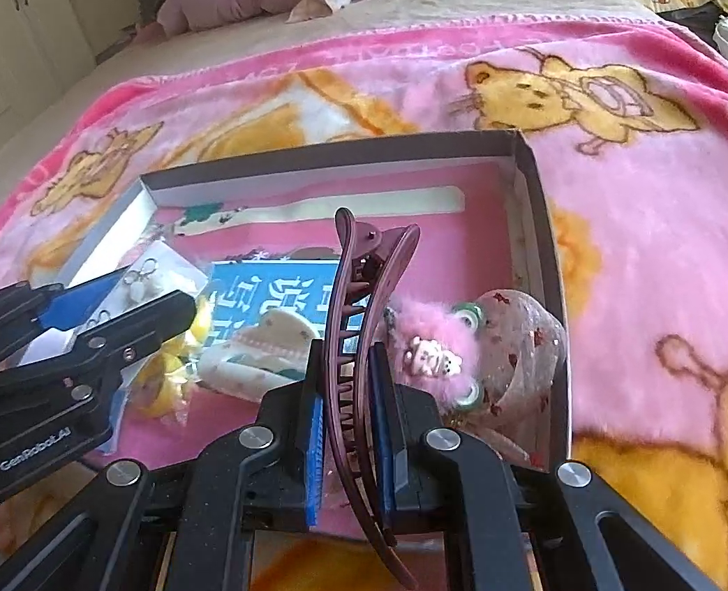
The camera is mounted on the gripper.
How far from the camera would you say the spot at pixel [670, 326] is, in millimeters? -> approximately 164mm
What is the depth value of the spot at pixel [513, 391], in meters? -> approximately 0.132m
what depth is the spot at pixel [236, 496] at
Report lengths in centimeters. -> approximately 6.5cm
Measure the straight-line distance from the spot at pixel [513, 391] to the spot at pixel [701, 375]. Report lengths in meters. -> approximately 0.102m
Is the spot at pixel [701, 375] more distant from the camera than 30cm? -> no
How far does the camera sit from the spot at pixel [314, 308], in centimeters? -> approximately 22.2cm
